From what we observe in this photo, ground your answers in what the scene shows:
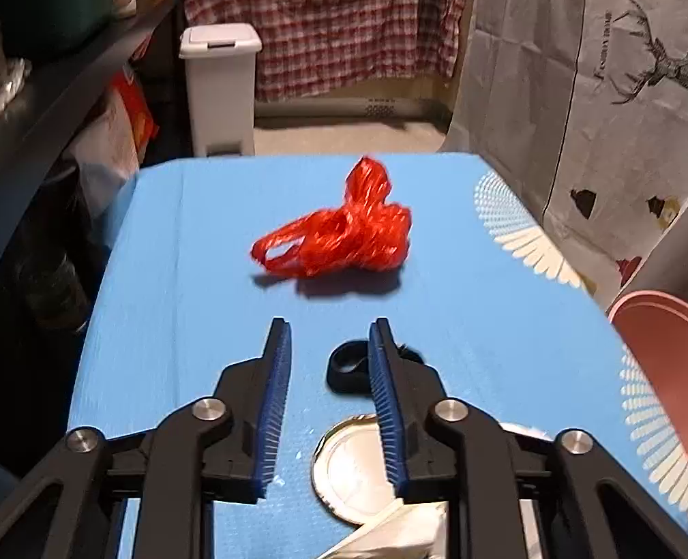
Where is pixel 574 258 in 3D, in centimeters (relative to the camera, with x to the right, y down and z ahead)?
(46.2, -2.9, 75.4)

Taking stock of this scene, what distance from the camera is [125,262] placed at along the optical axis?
35.4cm

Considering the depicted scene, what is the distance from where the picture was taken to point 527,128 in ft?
2.745

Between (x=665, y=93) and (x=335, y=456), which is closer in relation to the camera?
(x=335, y=456)

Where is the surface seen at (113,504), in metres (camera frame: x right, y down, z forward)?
(-0.045, 0.047, 0.067)

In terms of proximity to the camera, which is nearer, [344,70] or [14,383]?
[14,383]

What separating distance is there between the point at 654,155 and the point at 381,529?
0.663 meters

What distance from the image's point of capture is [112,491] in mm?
68

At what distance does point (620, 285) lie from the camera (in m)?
0.657

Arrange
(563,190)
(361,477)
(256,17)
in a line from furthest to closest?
(256,17) → (563,190) → (361,477)

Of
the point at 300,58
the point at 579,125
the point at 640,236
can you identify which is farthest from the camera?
the point at 300,58

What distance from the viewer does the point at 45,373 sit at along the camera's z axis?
0.384 meters

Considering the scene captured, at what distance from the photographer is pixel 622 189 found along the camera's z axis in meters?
0.601

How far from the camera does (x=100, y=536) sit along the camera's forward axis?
0.185ft

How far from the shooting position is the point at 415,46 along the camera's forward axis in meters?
1.071

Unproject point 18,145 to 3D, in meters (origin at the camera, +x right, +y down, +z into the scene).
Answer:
(-0.216, -0.081, 0.206)

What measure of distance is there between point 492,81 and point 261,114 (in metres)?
0.702

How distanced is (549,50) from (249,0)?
76.6 cm

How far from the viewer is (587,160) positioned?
25.85 inches

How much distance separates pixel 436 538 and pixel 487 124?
1.036 metres

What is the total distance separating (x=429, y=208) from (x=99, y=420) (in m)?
0.389

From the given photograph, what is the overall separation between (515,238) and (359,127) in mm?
974

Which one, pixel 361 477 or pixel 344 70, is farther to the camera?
pixel 344 70
